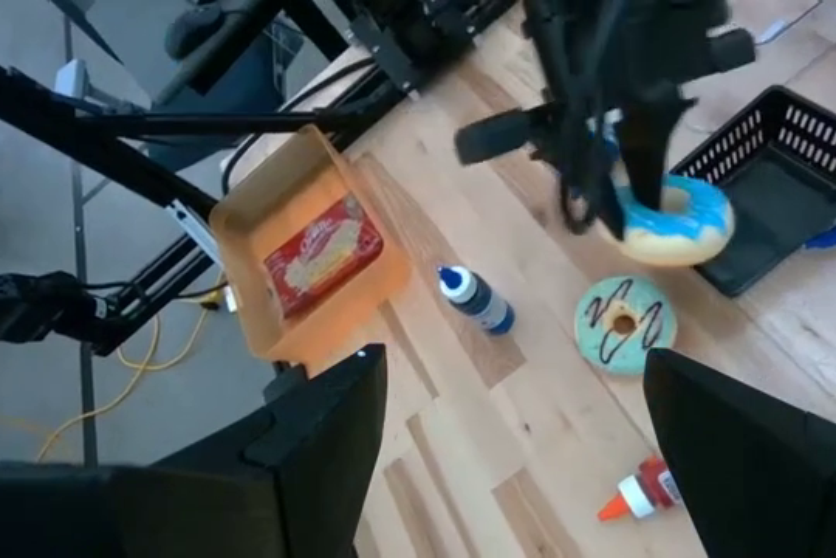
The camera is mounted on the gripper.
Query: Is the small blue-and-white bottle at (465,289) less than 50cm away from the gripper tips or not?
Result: Yes.
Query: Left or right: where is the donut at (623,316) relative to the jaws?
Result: Right for the donut at (623,316).
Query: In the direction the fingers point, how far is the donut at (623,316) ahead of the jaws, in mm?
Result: About 285mm.
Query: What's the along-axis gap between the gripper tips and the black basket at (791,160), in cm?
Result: About 33.7cm, forward only.
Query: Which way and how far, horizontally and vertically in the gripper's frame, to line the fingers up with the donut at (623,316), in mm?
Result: The alignment correction needed for the donut at (623,316) in the gripper's frame is 115mm right and 118mm down.
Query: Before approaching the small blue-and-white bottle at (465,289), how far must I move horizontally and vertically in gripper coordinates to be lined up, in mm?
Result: Aligning the claw with the small blue-and-white bottle at (465,289) in the gripper frame takes 16mm left and 92mm down.
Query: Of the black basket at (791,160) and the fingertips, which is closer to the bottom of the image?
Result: The fingertips are nearer the bottom of the image than the black basket at (791,160).
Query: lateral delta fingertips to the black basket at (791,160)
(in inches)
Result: 10.3in right to line up with the black basket at (791,160).
